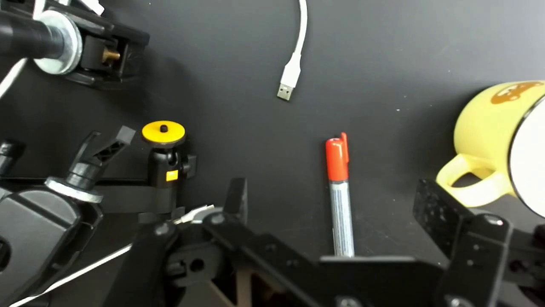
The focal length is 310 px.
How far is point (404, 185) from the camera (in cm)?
29.6
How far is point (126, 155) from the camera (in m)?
0.309
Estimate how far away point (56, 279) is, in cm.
20.9
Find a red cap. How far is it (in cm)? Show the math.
Position in the image: (335, 144)
Endpoints: (335, 137), (339, 181)
Size in pixels = sqrt((339 - 335)^2 + (181 - 137)^2) = 44 px
Physical size ≈ 3.9 cm
Depth = focal length * physical size / size in pixels = 310 * 3.9 / 44 = 27.5 cm
